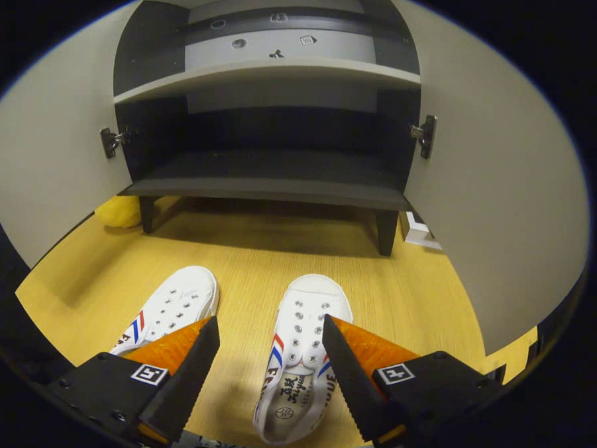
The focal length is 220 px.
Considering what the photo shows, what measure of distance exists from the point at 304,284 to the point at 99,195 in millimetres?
323

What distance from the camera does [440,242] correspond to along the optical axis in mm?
185

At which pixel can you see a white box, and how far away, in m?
(419, 230), 0.363 m

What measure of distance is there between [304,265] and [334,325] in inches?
7.23

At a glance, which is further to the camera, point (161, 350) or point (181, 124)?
point (181, 124)

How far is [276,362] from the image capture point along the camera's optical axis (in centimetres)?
14.6

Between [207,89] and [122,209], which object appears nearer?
[122,209]

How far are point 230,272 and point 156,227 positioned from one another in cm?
21.3

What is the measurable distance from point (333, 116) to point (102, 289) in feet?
1.977

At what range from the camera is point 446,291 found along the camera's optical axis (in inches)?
10.71

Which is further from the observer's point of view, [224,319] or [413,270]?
[413,270]

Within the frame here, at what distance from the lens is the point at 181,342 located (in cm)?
9.2

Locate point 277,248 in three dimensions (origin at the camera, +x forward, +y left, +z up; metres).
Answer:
(0.338, 0.033, -0.045)

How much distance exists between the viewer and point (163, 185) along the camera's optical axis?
27.0 cm

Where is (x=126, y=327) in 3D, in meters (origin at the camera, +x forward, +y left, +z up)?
(0.175, 0.217, -0.153)

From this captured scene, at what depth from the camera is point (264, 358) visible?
18.3cm

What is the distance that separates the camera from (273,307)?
243 mm

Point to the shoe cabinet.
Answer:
[270,181]

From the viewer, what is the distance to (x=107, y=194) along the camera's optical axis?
0.721 ft
